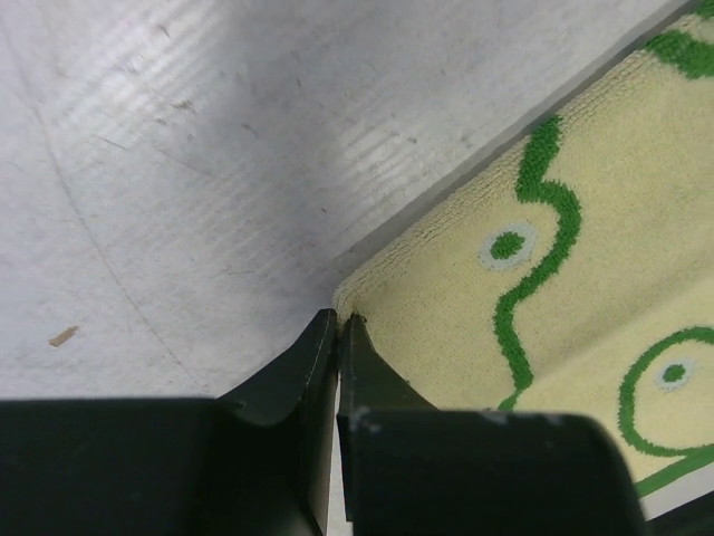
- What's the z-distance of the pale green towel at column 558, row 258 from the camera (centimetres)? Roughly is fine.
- It's about 15 cm away.
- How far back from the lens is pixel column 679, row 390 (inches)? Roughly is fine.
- Approximately 8 in.
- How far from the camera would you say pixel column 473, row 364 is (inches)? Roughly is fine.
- Pixel column 473, row 364 sits about 7 in away.
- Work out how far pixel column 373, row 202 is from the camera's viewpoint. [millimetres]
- It's 139 mm away.
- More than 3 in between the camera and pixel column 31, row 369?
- yes
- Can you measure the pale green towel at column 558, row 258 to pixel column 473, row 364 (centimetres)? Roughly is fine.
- Around 5 cm.
